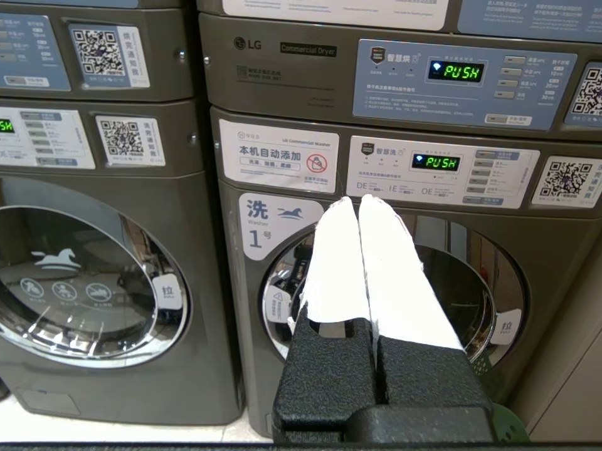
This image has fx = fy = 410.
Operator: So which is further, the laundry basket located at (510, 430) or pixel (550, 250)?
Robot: The laundry basket located at (510, 430), it's more distant.
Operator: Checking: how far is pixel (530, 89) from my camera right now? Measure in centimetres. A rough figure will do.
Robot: It's about 53 cm away.
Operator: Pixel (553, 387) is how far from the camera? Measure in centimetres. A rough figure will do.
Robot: Looks like 92 cm.
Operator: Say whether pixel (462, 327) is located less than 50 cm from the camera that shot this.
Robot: no
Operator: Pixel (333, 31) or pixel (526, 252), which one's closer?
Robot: I'd say pixel (333, 31).
